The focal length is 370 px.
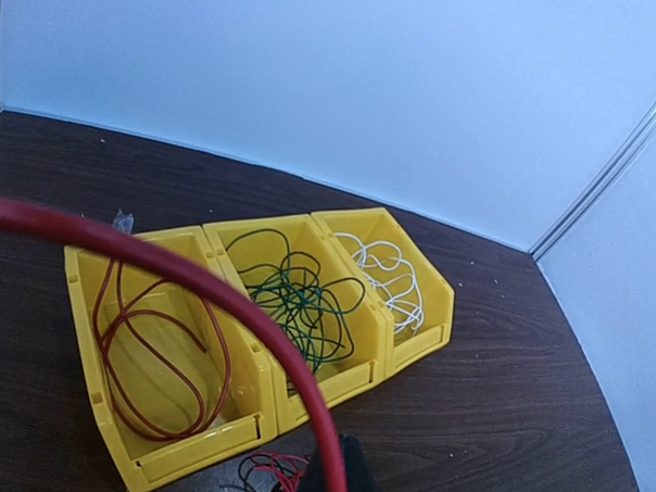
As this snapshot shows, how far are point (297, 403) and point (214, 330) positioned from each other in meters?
0.089

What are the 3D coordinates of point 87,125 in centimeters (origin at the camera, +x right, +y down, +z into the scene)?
(-35.8, -18.3, 44.5)

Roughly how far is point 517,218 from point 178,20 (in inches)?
29.56

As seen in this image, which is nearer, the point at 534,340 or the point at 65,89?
the point at 65,89

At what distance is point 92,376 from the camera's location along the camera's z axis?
0.179m

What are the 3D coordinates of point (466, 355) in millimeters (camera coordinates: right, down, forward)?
(184, 145, 446)

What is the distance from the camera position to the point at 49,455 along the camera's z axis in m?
0.182

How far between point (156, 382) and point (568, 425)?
0.558m

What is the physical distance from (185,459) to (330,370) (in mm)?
172

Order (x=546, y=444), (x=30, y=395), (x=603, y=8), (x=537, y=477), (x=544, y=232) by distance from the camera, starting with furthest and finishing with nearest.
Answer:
1. (x=544, y=232)
2. (x=603, y=8)
3. (x=546, y=444)
4. (x=537, y=477)
5. (x=30, y=395)

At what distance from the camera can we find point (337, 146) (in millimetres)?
580

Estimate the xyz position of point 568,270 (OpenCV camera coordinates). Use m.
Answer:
(0.569, 0.054, 0.735)

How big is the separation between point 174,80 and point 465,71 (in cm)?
44.0

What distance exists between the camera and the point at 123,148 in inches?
17.64

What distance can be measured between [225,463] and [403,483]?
0.165 meters

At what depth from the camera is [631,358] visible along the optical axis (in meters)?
0.529

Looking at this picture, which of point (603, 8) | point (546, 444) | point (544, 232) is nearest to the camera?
point (546, 444)

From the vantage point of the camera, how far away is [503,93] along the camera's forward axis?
0.532m

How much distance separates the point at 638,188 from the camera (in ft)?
1.936

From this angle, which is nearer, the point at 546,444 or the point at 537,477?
the point at 537,477

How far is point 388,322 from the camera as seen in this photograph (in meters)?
0.318

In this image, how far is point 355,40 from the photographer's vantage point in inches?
18.13
